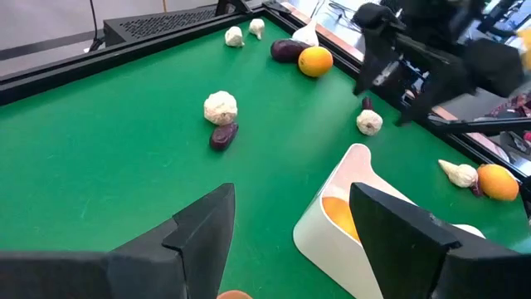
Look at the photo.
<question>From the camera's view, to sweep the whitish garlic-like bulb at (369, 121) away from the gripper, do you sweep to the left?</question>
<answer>no</answer>
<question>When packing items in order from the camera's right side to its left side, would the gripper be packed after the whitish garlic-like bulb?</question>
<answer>yes</answer>
